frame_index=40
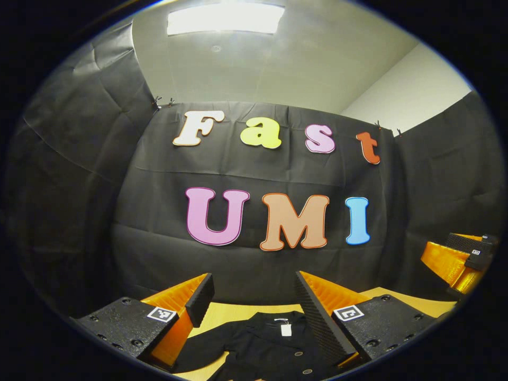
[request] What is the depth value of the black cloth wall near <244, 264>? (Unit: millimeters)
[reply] 666 mm
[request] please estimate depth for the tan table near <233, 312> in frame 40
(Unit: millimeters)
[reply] 516 mm
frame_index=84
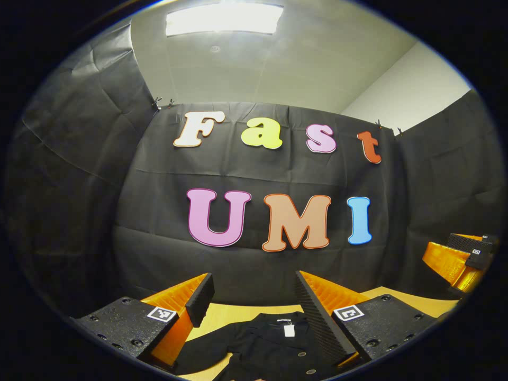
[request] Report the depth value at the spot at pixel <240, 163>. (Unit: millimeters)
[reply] 818 mm
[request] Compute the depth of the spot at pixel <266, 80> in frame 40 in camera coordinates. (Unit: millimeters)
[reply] 1707 mm
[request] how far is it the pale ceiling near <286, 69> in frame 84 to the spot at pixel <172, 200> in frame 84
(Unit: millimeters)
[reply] 2020 mm
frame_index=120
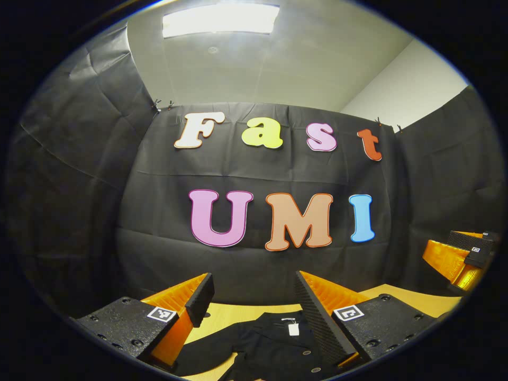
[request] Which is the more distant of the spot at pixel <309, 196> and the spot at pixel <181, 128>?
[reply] the spot at pixel <181, 128>
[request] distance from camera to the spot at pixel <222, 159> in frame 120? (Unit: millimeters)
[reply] 829 mm
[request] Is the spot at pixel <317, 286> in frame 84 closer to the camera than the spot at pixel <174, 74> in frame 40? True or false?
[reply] true
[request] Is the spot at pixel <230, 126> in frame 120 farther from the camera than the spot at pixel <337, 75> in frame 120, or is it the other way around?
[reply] the spot at pixel <337, 75> in frame 120
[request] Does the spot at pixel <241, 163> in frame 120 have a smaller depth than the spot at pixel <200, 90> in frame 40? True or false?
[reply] true
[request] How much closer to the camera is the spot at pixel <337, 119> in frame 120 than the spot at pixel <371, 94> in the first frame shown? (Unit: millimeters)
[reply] 531 mm
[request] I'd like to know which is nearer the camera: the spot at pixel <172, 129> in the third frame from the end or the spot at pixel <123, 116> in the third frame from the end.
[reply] the spot at pixel <123, 116> in the third frame from the end
